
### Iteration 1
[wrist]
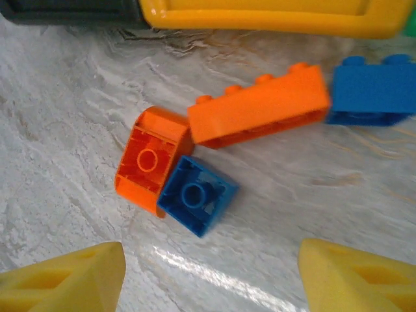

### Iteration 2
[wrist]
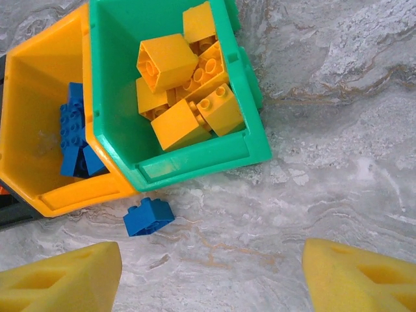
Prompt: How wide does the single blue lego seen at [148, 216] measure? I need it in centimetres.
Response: 4.2 centimeters

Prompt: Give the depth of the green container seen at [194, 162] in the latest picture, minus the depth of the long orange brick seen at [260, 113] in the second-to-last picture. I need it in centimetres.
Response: 8.5 centimeters

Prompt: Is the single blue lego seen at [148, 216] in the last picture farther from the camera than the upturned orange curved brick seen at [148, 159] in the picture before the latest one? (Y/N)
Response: Y

